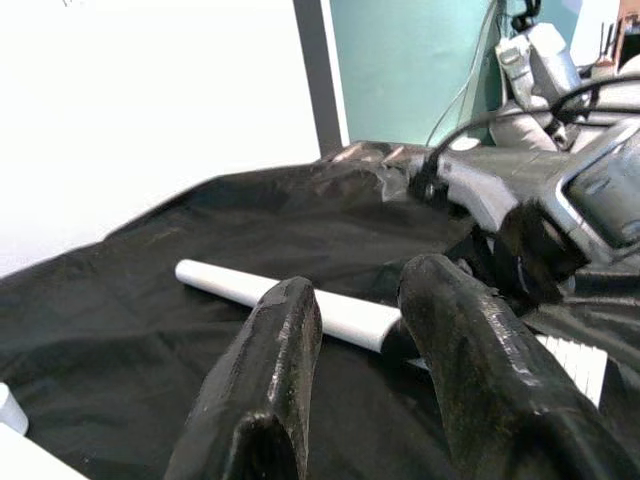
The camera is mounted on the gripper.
### how far away is the surface at (490,249) from the camera in this shot
A rough figure will do.
25cm

### how far away is the surface at (349,352) from the camera in this shot
A rough figure will do.
31cm

### how far away is the surface at (96,116) from the camera in this shot
A rough figure will do.
53cm

